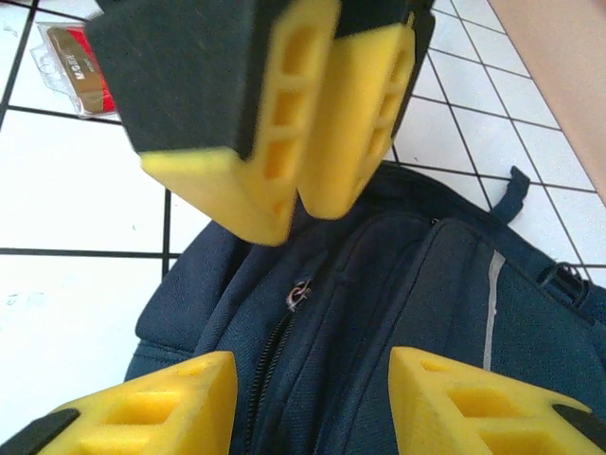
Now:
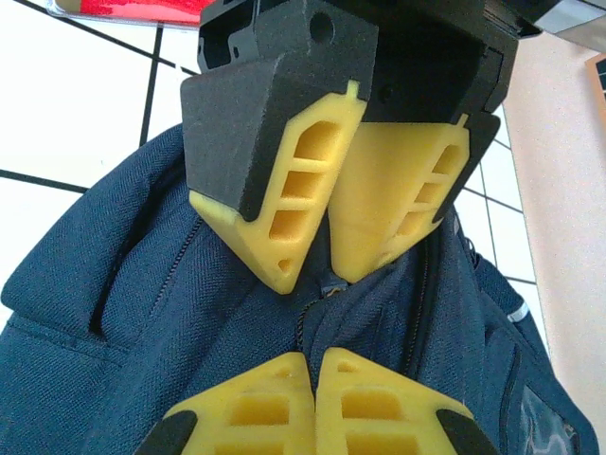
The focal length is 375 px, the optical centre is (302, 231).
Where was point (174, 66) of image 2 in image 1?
hidden
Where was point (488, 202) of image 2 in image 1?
[548, 190]
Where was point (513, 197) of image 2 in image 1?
[580, 178]
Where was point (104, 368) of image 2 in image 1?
hidden
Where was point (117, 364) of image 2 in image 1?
hidden
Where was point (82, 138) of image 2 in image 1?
[114, 210]
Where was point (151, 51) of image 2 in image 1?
hidden
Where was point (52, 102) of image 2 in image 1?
[87, 186]
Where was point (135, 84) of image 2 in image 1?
hidden
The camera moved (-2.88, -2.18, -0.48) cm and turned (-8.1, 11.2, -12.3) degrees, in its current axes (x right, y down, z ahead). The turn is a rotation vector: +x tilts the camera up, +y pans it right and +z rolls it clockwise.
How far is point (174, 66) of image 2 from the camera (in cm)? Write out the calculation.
Match in image 1: hidden, so can't triangulate
Depth ≈ 24.7 cm
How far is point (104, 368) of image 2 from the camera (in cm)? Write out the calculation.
Match in image 1: hidden, so can't triangulate
Depth ≈ 12.3 cm
